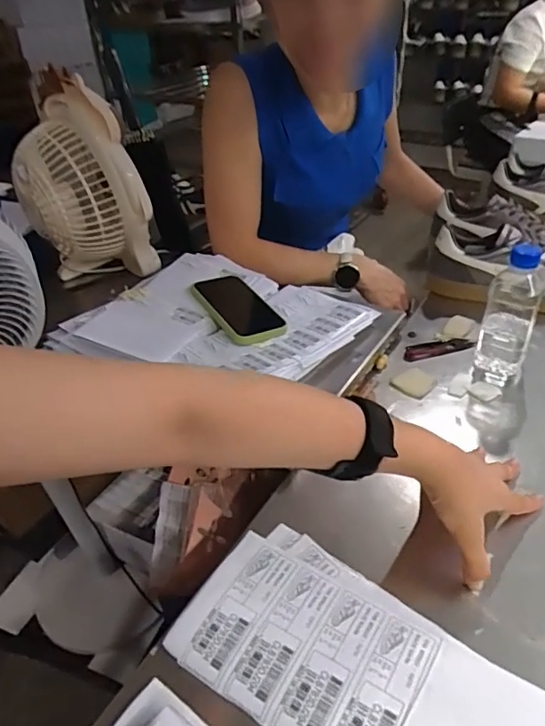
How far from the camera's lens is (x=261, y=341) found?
644 mm

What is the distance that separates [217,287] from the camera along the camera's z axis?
0.732 metres

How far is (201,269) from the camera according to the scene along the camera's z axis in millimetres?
772

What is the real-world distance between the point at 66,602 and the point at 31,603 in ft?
0.233

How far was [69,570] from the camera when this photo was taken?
3.579 ft

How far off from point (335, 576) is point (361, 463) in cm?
11.7

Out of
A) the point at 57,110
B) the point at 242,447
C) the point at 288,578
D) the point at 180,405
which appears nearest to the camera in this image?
the point at 180,405

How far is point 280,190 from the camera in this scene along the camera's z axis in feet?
2.716

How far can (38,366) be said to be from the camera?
0.890 ft

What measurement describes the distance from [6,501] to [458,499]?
826 mm

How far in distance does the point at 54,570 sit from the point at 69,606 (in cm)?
8.8

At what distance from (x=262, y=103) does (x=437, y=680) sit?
2.326 feet

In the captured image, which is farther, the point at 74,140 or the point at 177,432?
the point at 74,140

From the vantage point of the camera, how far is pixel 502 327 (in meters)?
0.674

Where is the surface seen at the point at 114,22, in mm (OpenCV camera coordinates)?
(-590, -1267, 1988)

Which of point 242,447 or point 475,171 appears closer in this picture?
point 242,447

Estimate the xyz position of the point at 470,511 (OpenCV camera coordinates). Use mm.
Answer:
(162, 121, 435)

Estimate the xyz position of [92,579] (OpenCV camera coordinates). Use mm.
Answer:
(-360, 433, 1070)

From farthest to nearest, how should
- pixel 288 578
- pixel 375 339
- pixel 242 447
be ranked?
1. pixel 375 339
2. pixel 288 578
3. pixel 242 447

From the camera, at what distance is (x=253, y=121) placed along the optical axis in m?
0.680

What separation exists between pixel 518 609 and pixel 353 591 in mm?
133

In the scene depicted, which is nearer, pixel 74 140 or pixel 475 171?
pixel 74 140

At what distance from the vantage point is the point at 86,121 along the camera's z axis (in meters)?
0.750
